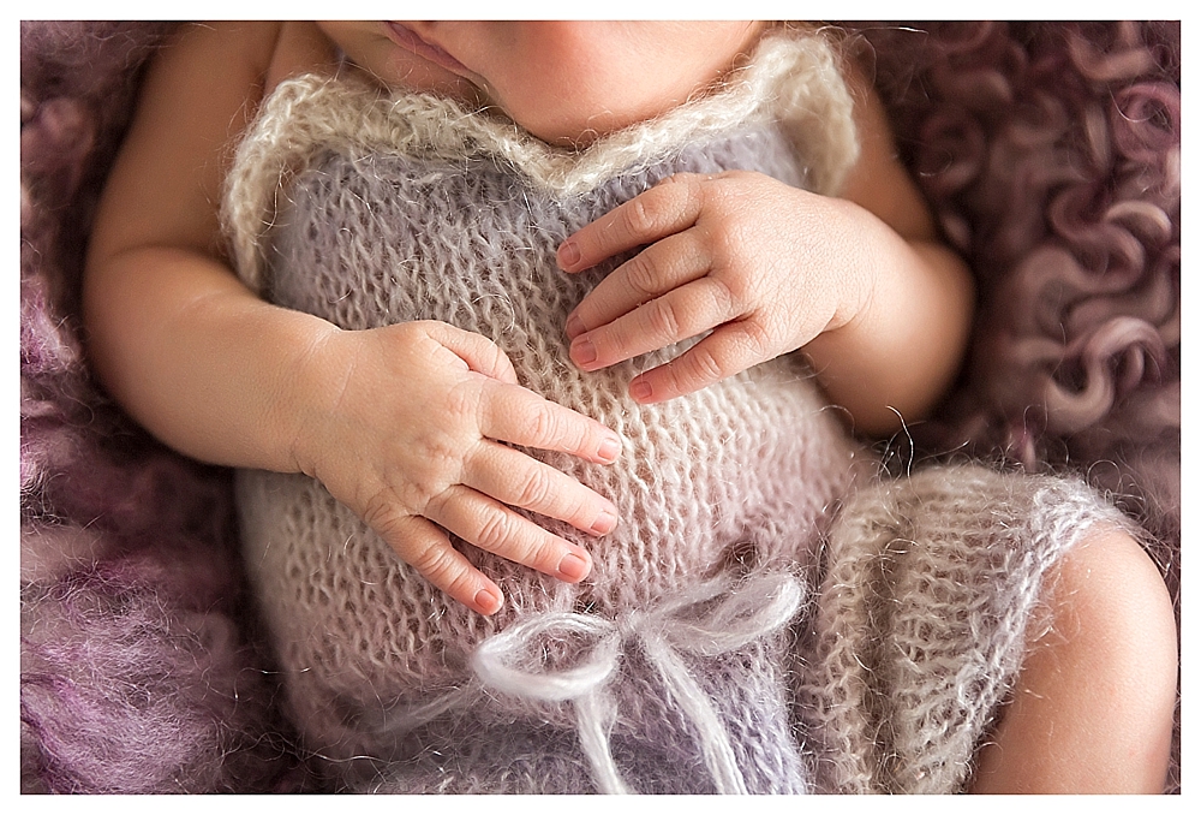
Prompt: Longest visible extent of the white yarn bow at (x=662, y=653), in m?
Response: Probably 0.062 m.

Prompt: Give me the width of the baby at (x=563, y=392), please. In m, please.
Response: The baby at (x=563, y=392): about 0.171 m.

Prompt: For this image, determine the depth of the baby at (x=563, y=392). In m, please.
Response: Close to 0.298 m.

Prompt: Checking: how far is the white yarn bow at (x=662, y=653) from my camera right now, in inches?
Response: Depth: 11.6 in.

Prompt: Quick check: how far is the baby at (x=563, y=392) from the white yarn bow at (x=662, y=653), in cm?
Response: 5.4 cm or so.

